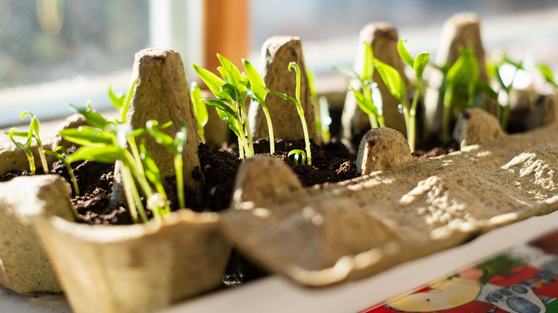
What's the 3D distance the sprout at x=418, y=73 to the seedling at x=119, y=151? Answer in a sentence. It comes to 0.141 metres.
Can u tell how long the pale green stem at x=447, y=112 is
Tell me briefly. Maybe 0.028 metres.
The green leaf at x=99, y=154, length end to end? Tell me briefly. close to 0.018 metres
